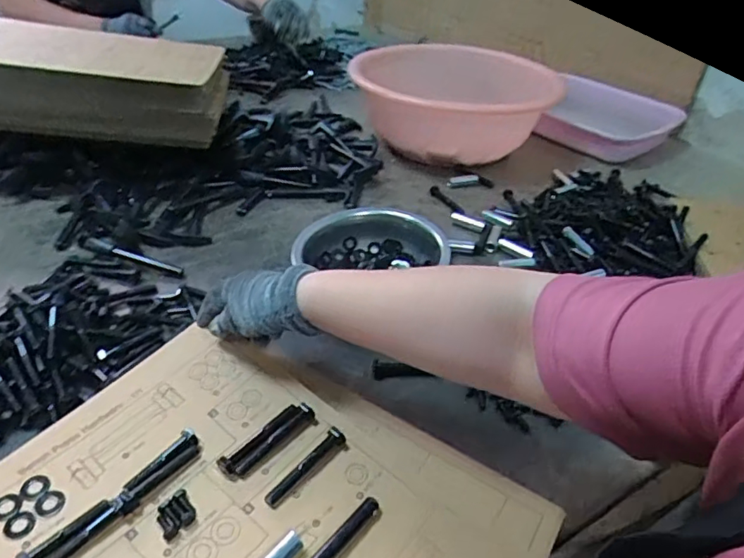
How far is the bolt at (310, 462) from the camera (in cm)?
41.2
